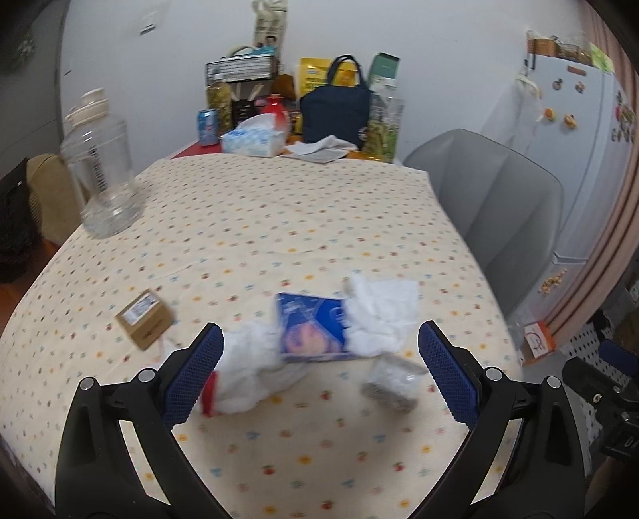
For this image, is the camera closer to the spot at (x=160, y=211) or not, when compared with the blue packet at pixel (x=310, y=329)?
no
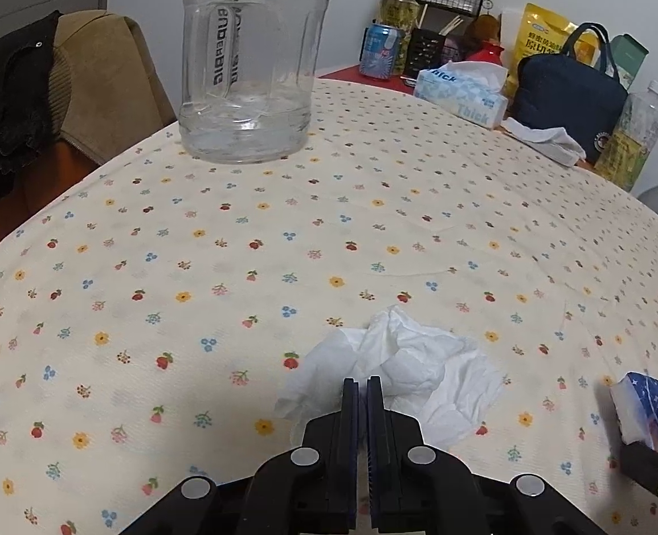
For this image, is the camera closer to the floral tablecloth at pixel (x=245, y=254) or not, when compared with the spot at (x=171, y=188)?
yes
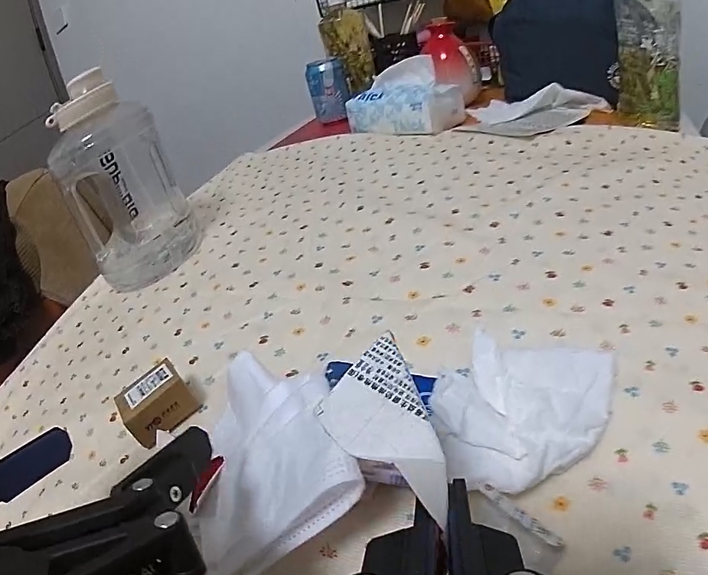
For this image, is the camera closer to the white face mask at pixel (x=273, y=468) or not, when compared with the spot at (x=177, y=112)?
yes
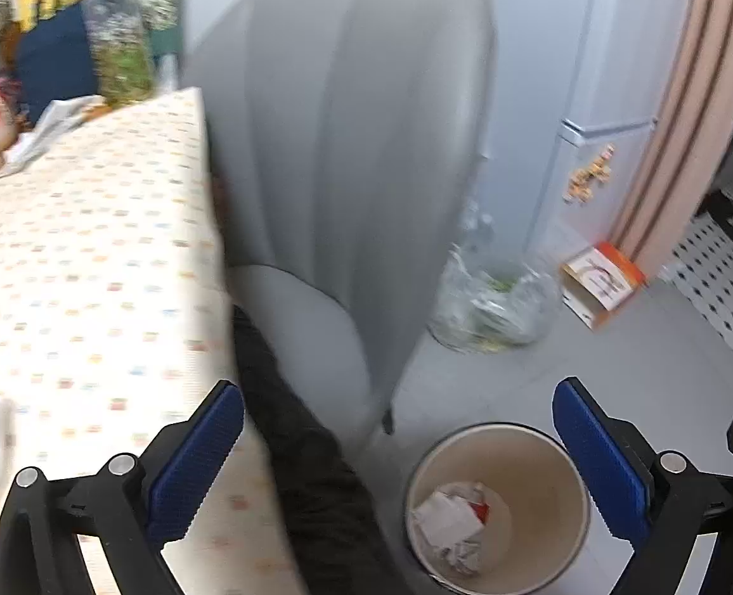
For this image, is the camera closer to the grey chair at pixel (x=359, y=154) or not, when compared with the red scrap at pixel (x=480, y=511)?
yes
